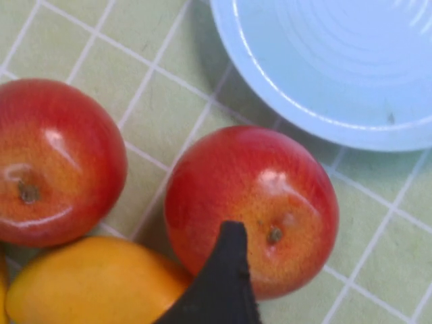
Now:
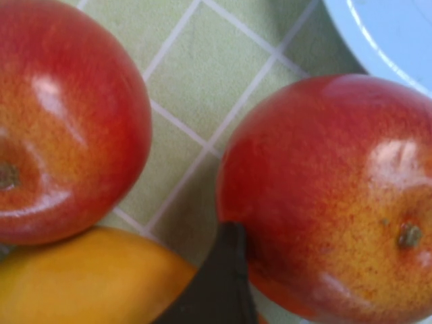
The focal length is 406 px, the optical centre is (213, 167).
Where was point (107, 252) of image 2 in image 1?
[102, 248]
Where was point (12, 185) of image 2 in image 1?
[35, 199]
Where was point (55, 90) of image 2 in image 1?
[60, 136]
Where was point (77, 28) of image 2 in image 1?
[70, 97]
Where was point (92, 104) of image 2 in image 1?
[83, 143]
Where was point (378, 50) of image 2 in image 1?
[280, 92]
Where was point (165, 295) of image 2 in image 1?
[145, 272]
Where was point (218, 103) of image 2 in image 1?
[174, 139]
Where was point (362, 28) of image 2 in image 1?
[263, 77]
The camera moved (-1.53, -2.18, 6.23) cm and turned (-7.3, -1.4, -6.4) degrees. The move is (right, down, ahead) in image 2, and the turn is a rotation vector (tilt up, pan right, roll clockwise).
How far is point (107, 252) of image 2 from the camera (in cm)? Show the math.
In image 1: (102, 248)
Lens distortion: small
Without the rotation = (102, 248) rotated by (7.3, 1.4, 6.4) degrees = (109, 183)
Shift in y = 183 - 252 = -69 px
Pixels from centre = 183 - 167 = 16 px
Depth = (focal length * move down - pixels from centre * move ahead) / shift = (406 * (-2.18) - 16 * 6.23) / (-69) = (-885.08 - 99.68) / (-69) = -984.76 / (-69) = 14.3 cm
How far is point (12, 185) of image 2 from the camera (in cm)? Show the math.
In image 1: (35, 199)
Lens distortion: small
Without the rotation = (35, 199) rotated by (7.3, 1.4, 6.4) degrees = (47, 128)
Shift in y = 128 - 185 = -57 px
Pixels from centre = 128 - 167 = -39 px
Depth = (focal length * move down - pixels from centre * move ahead) / shift = (406 * (-2.18) - (-39) * 6.23) / (-57) = (-885.08 - (-242.97)) / (-57) = -642.11 / (-57) = 11.3 cm
